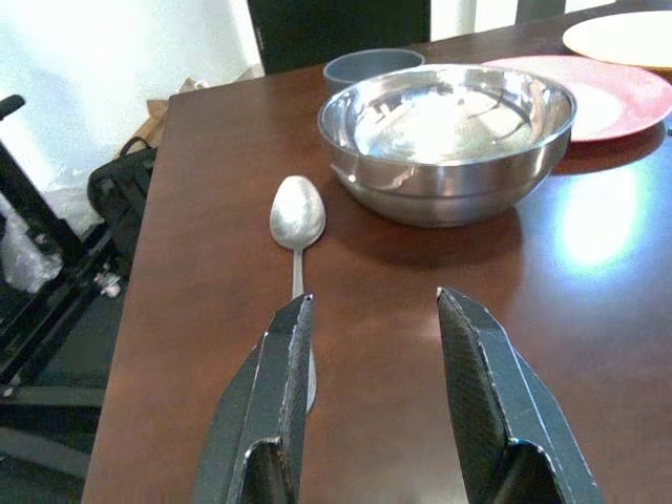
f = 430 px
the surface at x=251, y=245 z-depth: 297 mm
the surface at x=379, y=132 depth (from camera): 323 mm
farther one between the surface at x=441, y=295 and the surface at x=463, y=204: the surface at x=463, y=204
